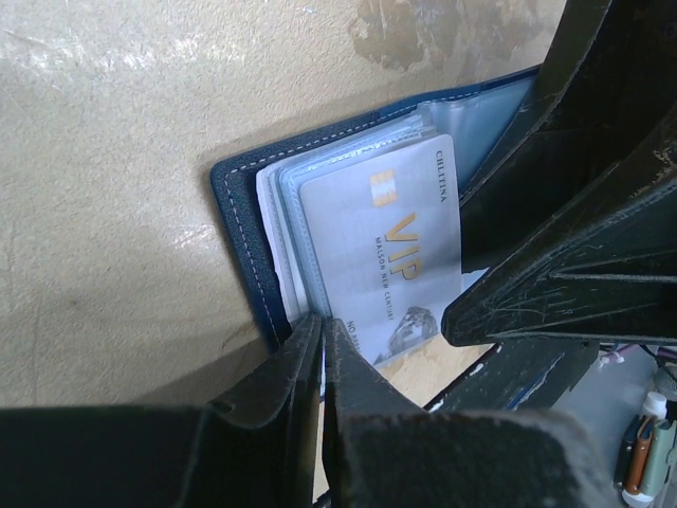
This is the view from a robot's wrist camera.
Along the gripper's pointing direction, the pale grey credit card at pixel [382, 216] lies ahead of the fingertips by 20 millimeters.
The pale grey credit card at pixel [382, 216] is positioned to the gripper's right.
